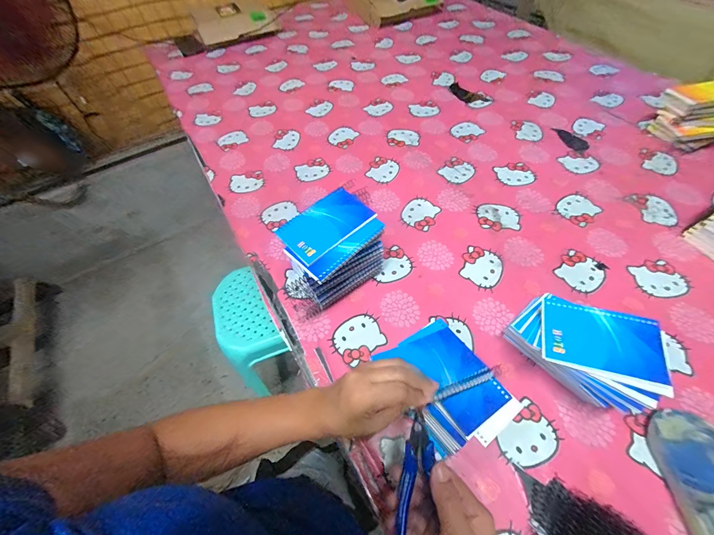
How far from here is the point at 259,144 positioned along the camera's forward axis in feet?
2.603

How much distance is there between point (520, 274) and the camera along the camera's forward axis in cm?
53.4

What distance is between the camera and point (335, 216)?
45.5 cm

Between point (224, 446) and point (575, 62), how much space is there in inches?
51.21

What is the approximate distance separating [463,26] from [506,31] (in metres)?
0.154

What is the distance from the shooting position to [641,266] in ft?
1.740

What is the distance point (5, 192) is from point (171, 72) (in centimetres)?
87.7

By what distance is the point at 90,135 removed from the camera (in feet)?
4.262

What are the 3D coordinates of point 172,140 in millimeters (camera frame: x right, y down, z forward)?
(-889, -613, 1456)

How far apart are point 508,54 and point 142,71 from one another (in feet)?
4.686

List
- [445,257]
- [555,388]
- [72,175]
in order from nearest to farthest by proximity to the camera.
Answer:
[555,388] → [445,257] → [72,175]

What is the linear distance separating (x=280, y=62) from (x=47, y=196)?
1161mm

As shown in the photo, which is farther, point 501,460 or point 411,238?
point 411,238

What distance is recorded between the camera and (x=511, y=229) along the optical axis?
1.937 ft

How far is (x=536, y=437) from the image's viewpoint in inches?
15.67

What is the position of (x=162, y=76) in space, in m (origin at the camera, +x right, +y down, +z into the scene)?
(-0.718, -0.707, 1.116)

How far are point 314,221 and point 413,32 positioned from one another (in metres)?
1.018

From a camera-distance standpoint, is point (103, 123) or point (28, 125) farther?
point (103, 123)

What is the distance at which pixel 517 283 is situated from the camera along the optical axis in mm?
525

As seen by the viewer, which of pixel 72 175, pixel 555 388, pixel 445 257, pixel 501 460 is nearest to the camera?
pixel 501 460

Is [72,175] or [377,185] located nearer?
[377,185]

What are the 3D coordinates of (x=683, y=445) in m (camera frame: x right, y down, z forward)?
(0.391, 0.214, 0.361)

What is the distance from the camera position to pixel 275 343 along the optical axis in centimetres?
78.5
